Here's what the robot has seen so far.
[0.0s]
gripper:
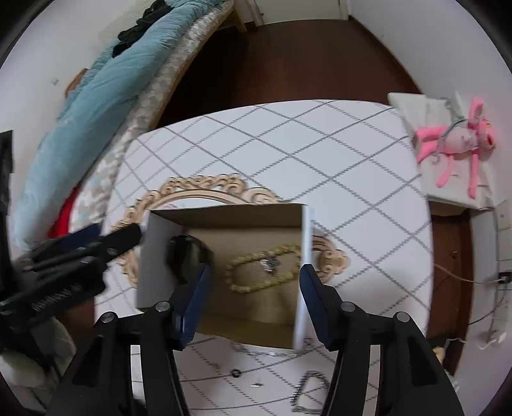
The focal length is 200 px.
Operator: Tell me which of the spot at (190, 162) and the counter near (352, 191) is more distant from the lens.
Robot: The spot at (190, 162)
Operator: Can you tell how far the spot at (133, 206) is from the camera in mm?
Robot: About 318 millimetres
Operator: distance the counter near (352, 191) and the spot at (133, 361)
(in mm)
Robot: About 444 millimetres
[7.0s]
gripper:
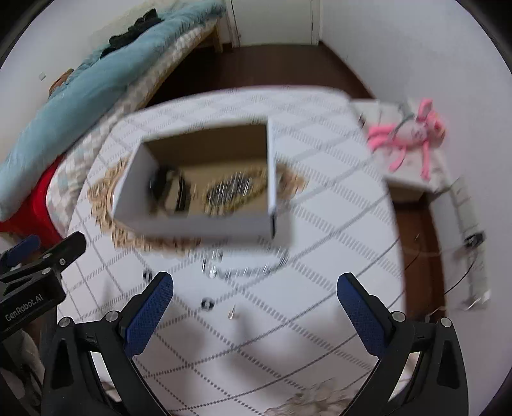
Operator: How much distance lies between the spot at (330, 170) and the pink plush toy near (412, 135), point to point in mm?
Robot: About 567 millimetres
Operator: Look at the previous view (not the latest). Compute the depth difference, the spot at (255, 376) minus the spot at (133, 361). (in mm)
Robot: About -47 millimetres
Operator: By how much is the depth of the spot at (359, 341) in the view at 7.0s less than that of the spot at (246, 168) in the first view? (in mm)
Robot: 102 millimetres
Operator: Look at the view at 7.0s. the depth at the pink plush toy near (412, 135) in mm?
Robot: About 488 millimetres
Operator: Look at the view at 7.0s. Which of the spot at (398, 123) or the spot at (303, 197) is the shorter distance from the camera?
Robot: The spot at (303, 197)
